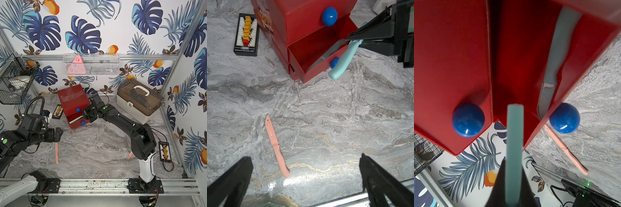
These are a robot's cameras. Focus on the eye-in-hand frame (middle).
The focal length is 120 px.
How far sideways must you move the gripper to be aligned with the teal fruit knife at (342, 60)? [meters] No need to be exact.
right 0.06 meters
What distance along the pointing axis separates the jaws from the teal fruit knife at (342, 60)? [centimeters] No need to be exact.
roughly 14 centimeters
